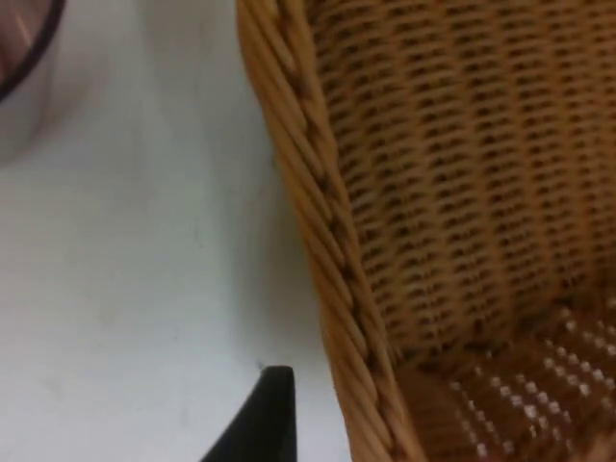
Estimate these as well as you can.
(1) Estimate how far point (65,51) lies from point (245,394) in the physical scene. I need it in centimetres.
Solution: It's about 11.9 centimeters.
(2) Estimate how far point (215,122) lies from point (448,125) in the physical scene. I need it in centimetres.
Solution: It's about 8.6 centimeters.
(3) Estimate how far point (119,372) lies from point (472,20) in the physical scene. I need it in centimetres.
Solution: It's about 17.4 centimeters.
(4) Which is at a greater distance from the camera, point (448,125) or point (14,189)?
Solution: The more distant is point (448,125).
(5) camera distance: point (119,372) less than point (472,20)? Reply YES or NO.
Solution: YES
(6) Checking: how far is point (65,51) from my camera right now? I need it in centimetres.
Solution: Depth: 17.3 centimeters.
